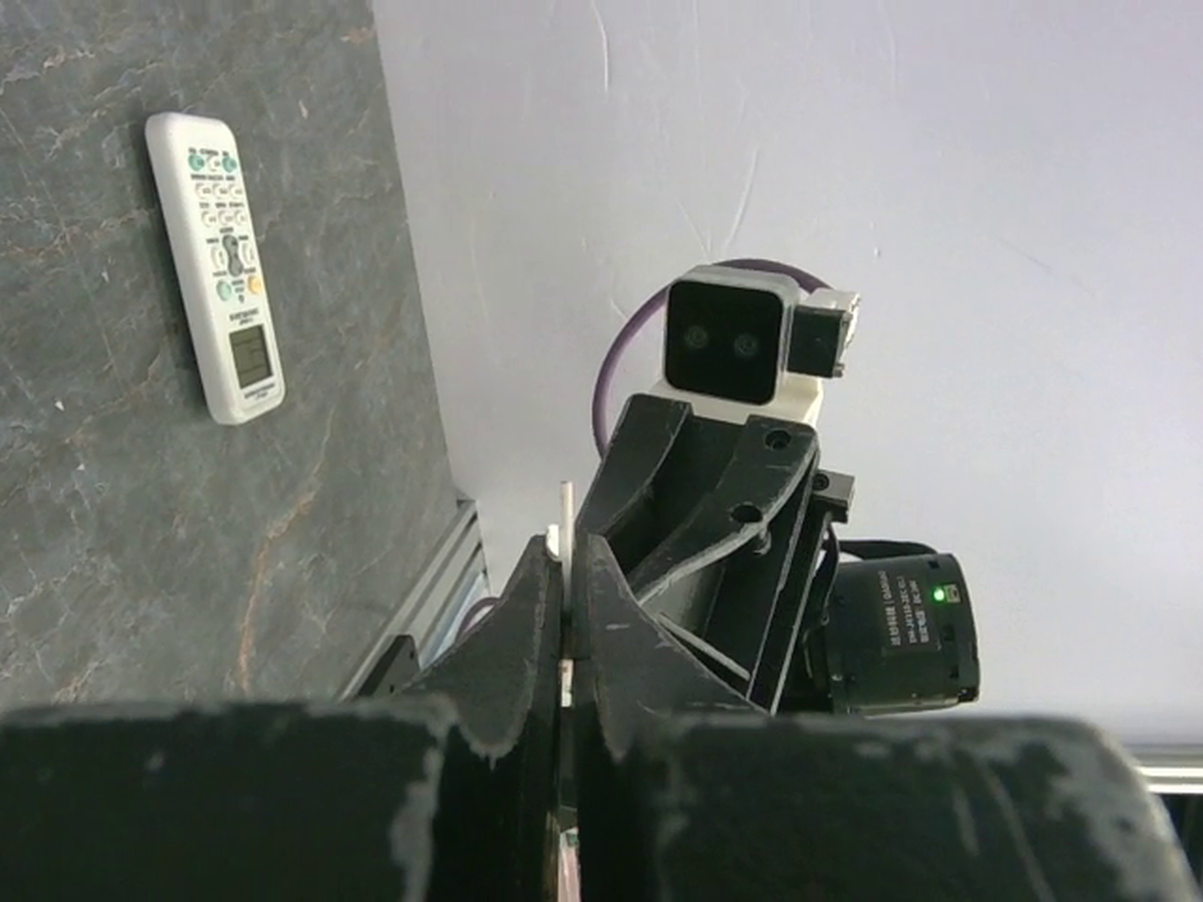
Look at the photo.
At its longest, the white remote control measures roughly 129 millimetres.
